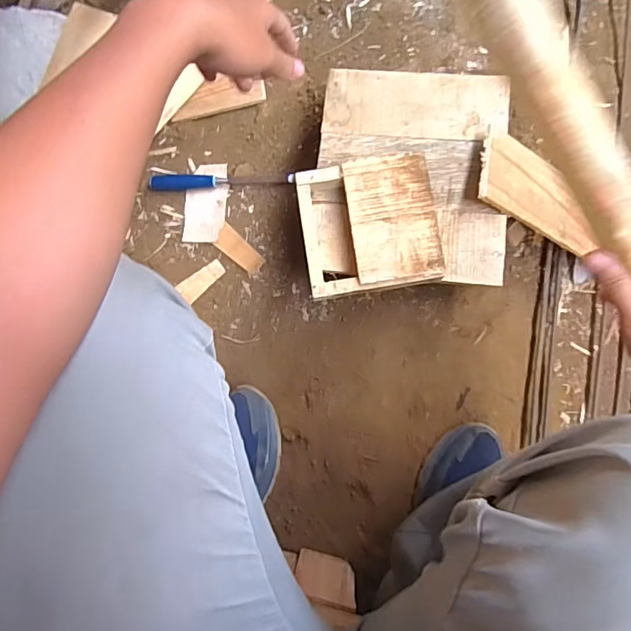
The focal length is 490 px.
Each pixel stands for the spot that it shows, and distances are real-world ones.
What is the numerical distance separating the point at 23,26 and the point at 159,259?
42.4cm

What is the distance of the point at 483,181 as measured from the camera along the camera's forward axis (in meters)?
0.578

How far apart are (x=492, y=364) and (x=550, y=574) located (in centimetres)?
49.3

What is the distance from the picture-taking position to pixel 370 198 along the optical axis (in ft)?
1.863

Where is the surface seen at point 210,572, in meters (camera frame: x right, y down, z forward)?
(-0.066, 0.160, 0.313)

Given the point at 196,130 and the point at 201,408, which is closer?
the point at 201,408

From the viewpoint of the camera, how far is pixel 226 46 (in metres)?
0.318

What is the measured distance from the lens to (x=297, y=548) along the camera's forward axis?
65.0 centimetres

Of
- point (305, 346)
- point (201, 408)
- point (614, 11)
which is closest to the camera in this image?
point (201, 408)

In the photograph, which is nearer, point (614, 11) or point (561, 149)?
point (561, 149)

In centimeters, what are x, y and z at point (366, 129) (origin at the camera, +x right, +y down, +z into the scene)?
(6.4, -23.6, 61.6)

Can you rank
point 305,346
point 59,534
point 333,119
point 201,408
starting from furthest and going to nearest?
point 305,346 → point 333,119 → point 201,408 → point 59,534

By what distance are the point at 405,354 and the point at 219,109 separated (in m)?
0.474

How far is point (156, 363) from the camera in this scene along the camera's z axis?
0.943 feet

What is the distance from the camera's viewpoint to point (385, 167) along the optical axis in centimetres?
57.0

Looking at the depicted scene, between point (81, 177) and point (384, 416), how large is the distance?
520 mm

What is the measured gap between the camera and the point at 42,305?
0.214 m

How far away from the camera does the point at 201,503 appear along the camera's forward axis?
1.009ft

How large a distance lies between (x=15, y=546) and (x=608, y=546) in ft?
0.943

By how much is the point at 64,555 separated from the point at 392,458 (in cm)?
46.4

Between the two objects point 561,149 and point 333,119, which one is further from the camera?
point 333,119

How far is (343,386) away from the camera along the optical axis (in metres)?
0.665

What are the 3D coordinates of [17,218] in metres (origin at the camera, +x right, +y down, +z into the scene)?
(-0.134, -0.044, 0.210)
